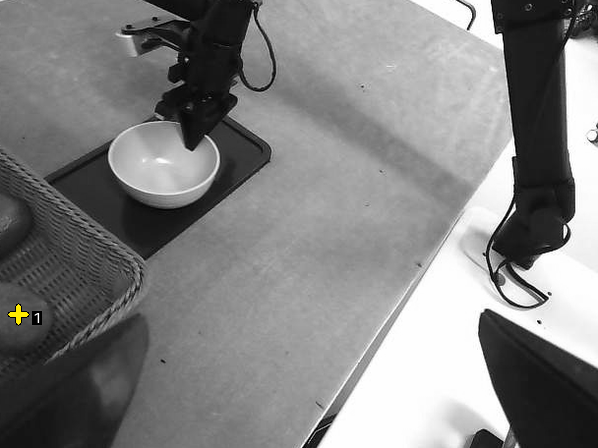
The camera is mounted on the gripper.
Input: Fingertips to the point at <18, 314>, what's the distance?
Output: about 14.6 inches
